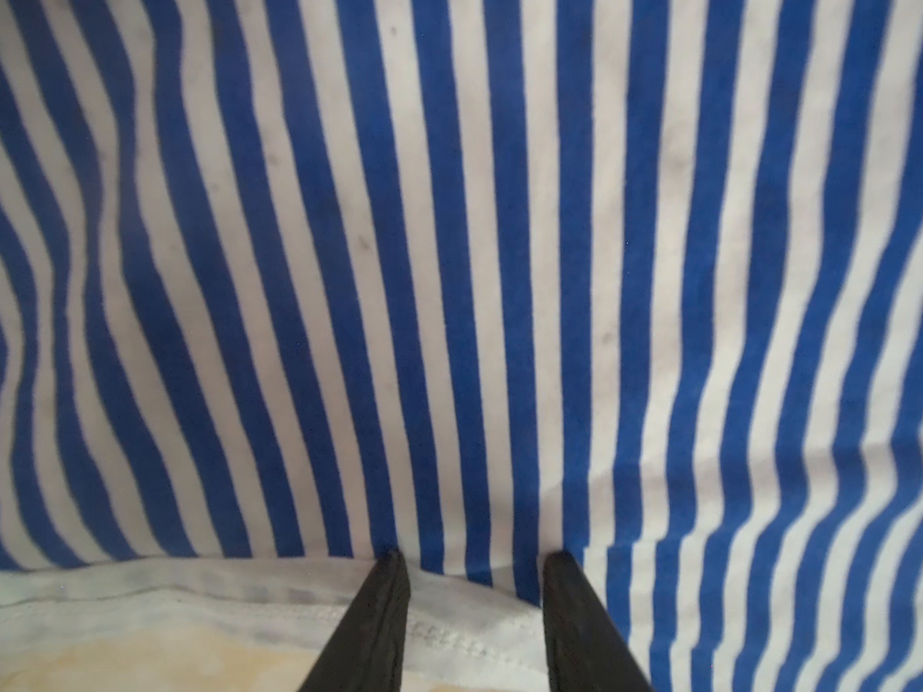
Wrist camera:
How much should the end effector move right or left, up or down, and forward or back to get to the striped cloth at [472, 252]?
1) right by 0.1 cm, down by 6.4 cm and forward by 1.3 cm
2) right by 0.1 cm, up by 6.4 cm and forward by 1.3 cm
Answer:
2) right by 0.1 cm, up by 6.4 cm and forward by 1.3 cm
